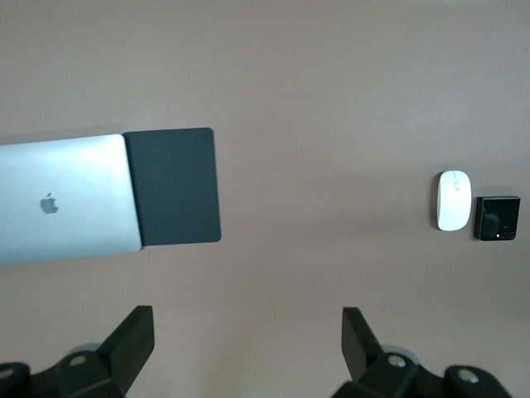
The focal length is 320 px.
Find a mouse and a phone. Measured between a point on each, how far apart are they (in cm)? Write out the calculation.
Mouse: pixel (454, 201), depth ≈ 57.9 cm
Phone: pixel (496, 218), depth ≈ 60.0 cm
Gap in the image plane ≈ 9.8 cm
Depth gap = 60.0 - 57.9 = 2.1 cm
Distance = √(gap in the image plane² + depth gap²) = √(9.8² + 2.1²) = 10.0 cm
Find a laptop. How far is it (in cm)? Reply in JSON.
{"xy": [66, 199], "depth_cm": 56.7}
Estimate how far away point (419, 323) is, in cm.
64.2
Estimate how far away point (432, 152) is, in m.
0.589
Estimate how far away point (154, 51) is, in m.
0.541
